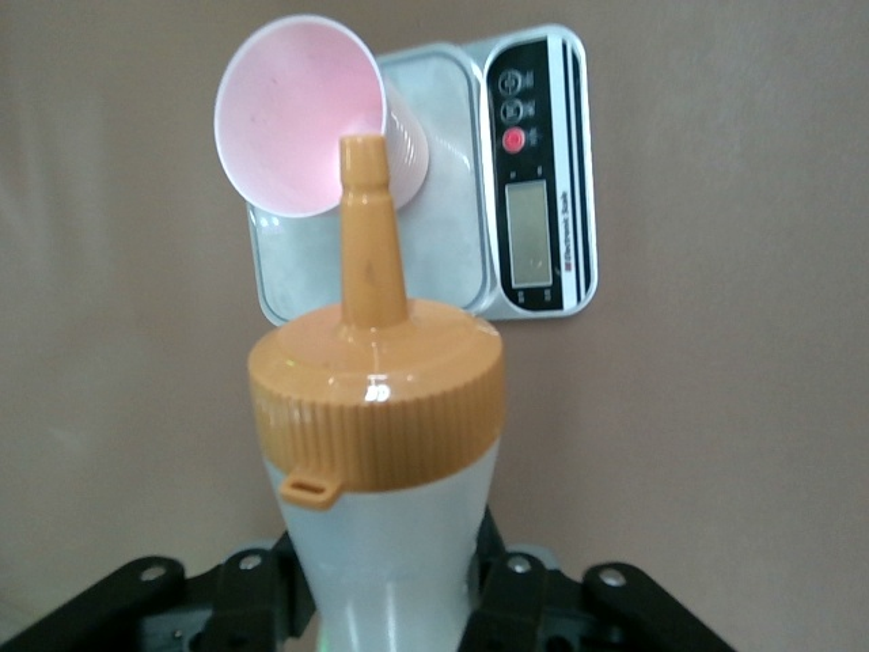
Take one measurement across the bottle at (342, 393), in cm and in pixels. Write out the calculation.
Actual span: about 4.5 cm
Edge pixels: (251, 393), (504, 393)
Apparent span = 504 - 251 = 253 px
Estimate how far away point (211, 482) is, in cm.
40.2
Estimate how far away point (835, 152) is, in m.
0.250
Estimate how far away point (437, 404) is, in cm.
8.5
